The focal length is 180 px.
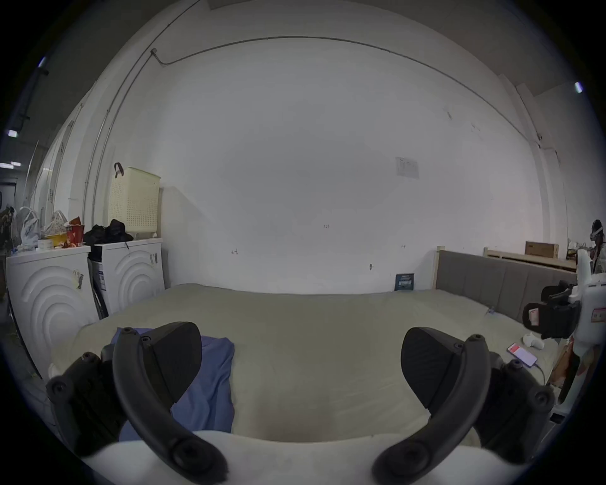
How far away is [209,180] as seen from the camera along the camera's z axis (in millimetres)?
1060

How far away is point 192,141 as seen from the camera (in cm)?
98.8

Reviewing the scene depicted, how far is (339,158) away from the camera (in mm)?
1030

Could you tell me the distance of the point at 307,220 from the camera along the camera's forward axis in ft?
3.501

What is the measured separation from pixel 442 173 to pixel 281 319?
1435 millimetres

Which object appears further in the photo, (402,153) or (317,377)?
(402,153)

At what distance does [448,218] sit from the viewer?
3.382ft

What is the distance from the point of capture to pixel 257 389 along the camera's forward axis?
0.318 metres

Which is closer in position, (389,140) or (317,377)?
(317,377)

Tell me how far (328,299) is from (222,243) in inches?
29.80

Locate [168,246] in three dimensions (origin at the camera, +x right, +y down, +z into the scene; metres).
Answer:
(-0.937, 0.024, 1.019)

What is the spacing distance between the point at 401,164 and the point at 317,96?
0.761 metres

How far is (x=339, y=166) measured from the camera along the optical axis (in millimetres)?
1033

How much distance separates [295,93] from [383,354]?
1572mm

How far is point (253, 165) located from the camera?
108.0 cm

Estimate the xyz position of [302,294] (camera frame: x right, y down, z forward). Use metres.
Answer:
(-0.007, 0.320, 1.093)

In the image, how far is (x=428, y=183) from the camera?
1023mm

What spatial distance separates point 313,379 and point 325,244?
31.07 inches

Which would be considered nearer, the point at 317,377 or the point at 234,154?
the point at 317,377

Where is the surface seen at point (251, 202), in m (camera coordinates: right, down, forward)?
(-0.329, -0.262, 1.096)

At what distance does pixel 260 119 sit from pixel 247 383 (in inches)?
55.60
